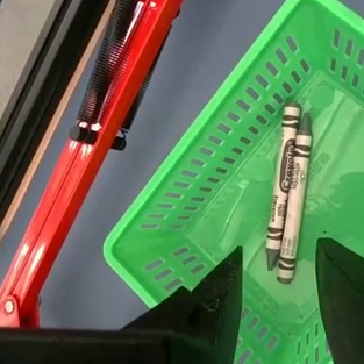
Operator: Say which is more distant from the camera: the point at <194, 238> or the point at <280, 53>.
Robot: the point at <194, 238>
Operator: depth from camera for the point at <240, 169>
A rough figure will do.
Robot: 21 centimetres
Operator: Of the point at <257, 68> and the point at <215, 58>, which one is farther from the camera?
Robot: the point at <215, 58>
